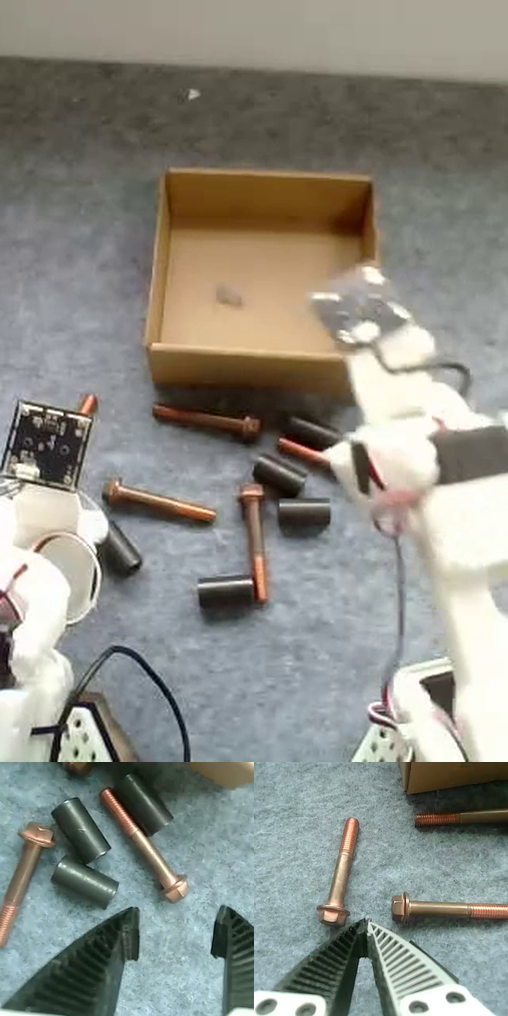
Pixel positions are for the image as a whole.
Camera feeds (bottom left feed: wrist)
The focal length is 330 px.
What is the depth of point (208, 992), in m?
0.207
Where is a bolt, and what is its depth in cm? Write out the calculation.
Location: (143, 845)
Edges: (100, 797), (183, 896)
Apparent size = sqrt((183 - 100)**2 + (896 - 797)**2) = 129 px
True size ~ 7.4 cm
Depth = focal length * true size / apparent size = 330 * 7.4 / 129 = 18.9 cm
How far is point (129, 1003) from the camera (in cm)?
20.3
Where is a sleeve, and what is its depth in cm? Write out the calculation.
Location: (143, 802)
Edges: (124, 777), (162, 827)
Apparent size = sqrt((162 - 124)**2 + (827 - 777)**2) = 63 px
True size ~ 3.4 cm
Depth = focal length * true size / apparent size = 330 * 3.4 / 63 = 17.8 cm
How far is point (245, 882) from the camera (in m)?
0.204
